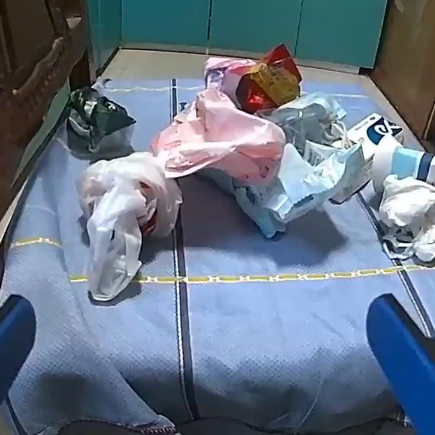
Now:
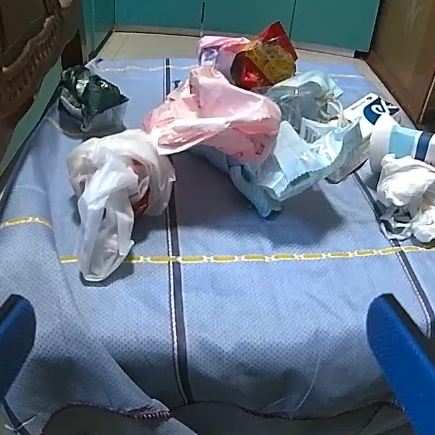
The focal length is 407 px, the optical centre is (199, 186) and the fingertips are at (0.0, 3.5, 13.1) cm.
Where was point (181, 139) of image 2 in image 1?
[187, 163]
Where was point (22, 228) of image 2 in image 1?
[32, 248]
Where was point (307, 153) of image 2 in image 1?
[310, 176]
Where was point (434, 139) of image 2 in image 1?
out of view
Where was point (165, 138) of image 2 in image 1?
[172, 161]
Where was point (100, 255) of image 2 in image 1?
[108, 275]
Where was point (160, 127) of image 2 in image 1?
[167, 150]
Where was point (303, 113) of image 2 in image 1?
[307, 135]
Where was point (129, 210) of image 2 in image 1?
[137, 232]
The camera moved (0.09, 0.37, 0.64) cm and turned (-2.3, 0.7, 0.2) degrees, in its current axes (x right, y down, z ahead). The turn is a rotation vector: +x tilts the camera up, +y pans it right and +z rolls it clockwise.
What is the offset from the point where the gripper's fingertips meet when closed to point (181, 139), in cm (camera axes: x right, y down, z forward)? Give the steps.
In image 1: (187, 163)
Lens distortion: small
With the camera's turn undone = (187, 163) rotated by (2.3, -0.7, -0.2) degrees = (182, 147)
Shift in y = 147 - 139 = 8 px, too small to triangulate
Estimated depth ≈ 26.3 cm
Right of the camera = (x - centre x) × depth / focal length = (181 - 199) × 26.3 / 407 = -1.2 cm
Down from the camera = (y - centre y) × depth / focal length = (139 - 186) × 26.3 / 407 = -3.0 cm
Offset = (right, down, depth) - fingertips = (-1.2, -3.0, 26.3) - (0.0, 3.5, 13.1) = (-1.2, -6.5, 13.2) cm
Would the fingertips close on that exact spot? no
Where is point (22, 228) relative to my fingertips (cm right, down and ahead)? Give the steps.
In image 1: (32, 248)
Lens distortion: too large to triangulate
Estimated depth ≈ 23.6 cm
Right of the camera ≈ -11.0 cm
Down from the camera ≈ 2.7 cm
Offset = (right, down, depth) - fingertips = (-11.0, 2.7, 23.6) - (0.0, 3.5, 13.1) = (-11.0, -0.8, 10.5) cm
Would the fingertips close on that exact spot? no
